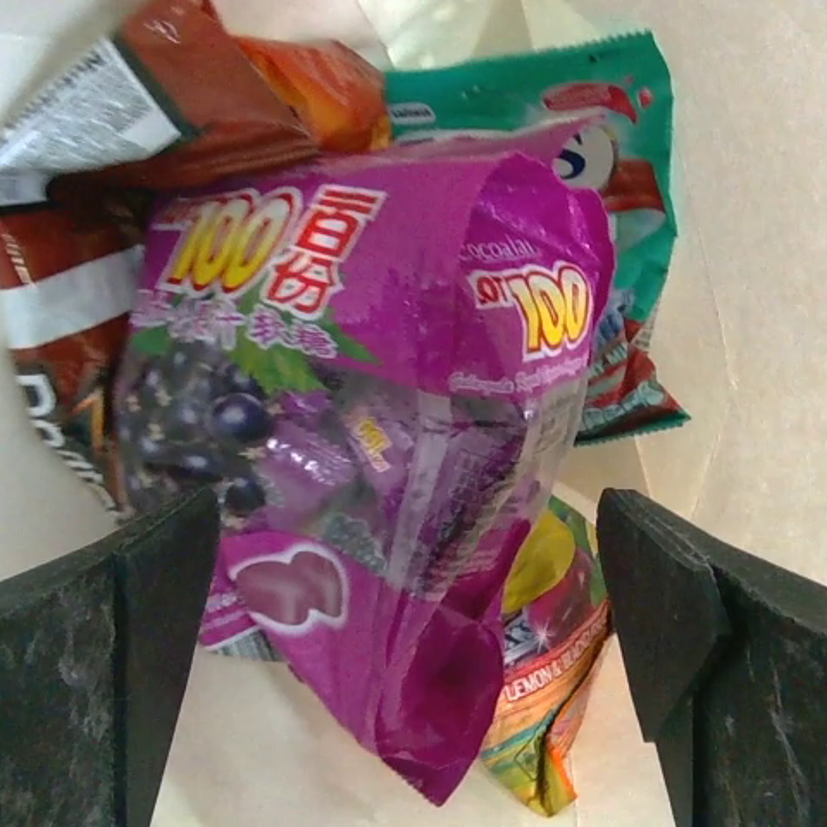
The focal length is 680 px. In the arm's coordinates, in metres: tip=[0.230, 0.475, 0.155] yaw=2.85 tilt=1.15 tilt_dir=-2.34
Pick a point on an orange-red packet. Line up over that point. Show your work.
Orange-red packet: at (212, 87)
Spot straight below the gripper: (386, 498)
Error right in the picture ~ -0.032 m
Error up in the picture ~ 0.095 m
Picture right, in the arm's axes = (cos(yaw), sin(yaw)) = (cos(2.85), sin(2.85)) = (-0.958, 0.287)
Picture up, in the arm's axes = (-sin(yaw), cos(yaw)) = (-0.287, -0.958)
Move = error right * picture right + error up * picture up = -0.032 * (-0.958, 0.287) + 0.095 * (-0.287, -0.958) = (0.003, -0.100) m
New position = tip + move = (0.230, 0.475) + (0.003, -0.100) = (0.233, 0.375) m
Distance to move = sqrt(0.003**2 + (-0.100)**2) = 0.100 m
Lined up before the move (within 0.02 m)? 0.100 >= 0.02, so no
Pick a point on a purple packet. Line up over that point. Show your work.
Purple packet: at (383, 395)
Spot straight below the gripper: (386, 498)
Error right in the picture ~ -0.006 m
Error up in the picture ~ 0.023 m
Picture right, in the arm's axes = (cos(yaw), sin(yaw)) = (cos(2.85), sin(2.85)) = (-0.958, 0.287)
Picture up, in the arm's axes = (-sin(yaw), cos(yaw)) = (-0.287, -0.958)
Move = error right * picture right + error up * picture up = -0.006 * (-0.958, 0.287) + 0.023 * (-0.287, -0.958) = (-0.001, -0.024) m
New position = tip + move = (0.230, 0.475) + (-0.001, -0.024) = (0.229, 0.451) m
Distance to move = sqrt((-0.001)**2 + (-0.024)**2) = 0.024 m
Lined up before the move (within 0.02 m)? 0.024 >= 0.02, so no
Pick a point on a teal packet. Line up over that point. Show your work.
Teal packet: at (617, 155)
Spot straight below the gripper: (386, 498)
Error right in the picture ~ 0.117 m
Error up in the picture ~ 0.120 m
Picture right, in the arm's axes = (cos(yaw), sin(yaw)) = (cos(2.85), sin(2.85)) = (-0.958, 0.287)
Picture up, in the arm's axes = (-sin(yaw), cos(yaw)) = (-0.287, -0.958)
Move = error right * picture right + error up * picture up = 0.117 * (-0.958, 0.287) + 0.120 * (-0.287, -0.958) = (-0.147, -0.081) m
New position = tip + move = (0.230, 0.475) + (-0.147, -0.081) = (0.083, 0.394) m
Distance to move = sqrt((-0.147)**2 + (-0.081)**2) = 0.168 m
Lined up before the move (within 0.02 m)? 0.168 >= 0.02, so no
